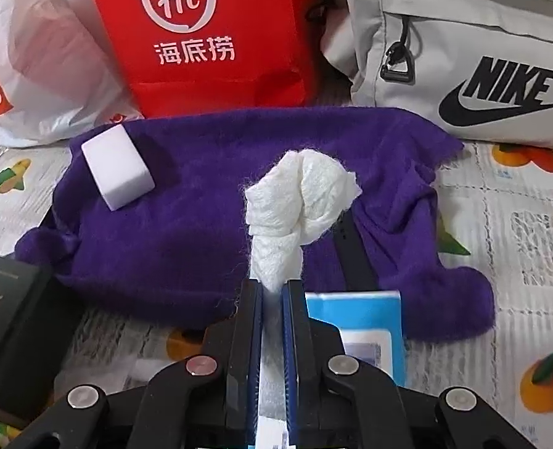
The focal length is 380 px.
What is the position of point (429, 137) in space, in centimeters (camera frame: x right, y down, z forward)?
(13.9, -7.7, 31.9)

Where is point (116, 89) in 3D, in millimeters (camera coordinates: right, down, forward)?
(-209, -174, 443)

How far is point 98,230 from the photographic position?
334mm

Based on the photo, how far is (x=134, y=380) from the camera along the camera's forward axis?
0.797 ft

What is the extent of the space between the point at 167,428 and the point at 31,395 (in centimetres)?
24.3

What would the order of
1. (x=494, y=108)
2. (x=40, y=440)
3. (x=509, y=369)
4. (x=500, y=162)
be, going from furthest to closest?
1. (x=500, y=162)
2. (x=494, y=108)
3. (x=509, y=369)
4. (x=40, y=440)

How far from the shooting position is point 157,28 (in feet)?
1.157

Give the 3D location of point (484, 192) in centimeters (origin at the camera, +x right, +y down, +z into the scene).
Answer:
(18.9, -2.6, 30.8)

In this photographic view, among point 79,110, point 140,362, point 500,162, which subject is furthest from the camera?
point 79,110

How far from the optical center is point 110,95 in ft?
1.437

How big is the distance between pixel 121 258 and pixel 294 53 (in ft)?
0.831

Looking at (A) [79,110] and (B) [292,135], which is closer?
(B) [292,135]

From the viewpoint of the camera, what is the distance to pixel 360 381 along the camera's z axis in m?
0.071

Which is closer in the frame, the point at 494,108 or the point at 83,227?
the point at 494,108

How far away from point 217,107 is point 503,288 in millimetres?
345

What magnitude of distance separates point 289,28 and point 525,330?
32.9 cm

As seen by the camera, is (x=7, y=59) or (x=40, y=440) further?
(x=7, y=59)

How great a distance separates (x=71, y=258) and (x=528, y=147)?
0.474 meters

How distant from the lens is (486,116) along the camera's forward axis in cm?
31.3

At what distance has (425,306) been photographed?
0.704 ft

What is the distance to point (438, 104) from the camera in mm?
323

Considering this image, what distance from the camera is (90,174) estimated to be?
36.7 cm

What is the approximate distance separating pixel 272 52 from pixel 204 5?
0.082m
